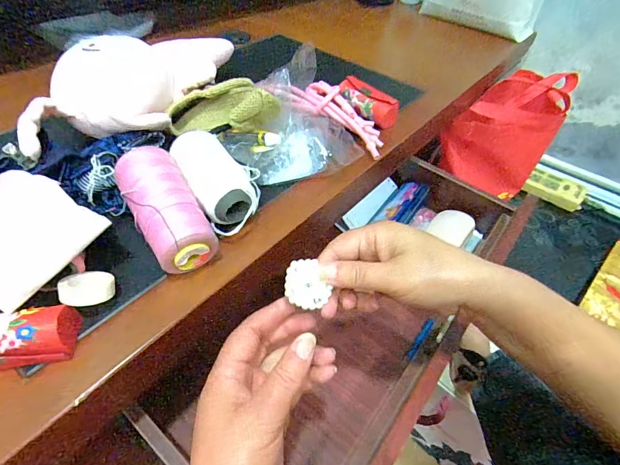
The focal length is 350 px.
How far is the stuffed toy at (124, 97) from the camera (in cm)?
39.2
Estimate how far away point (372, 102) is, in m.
0.447
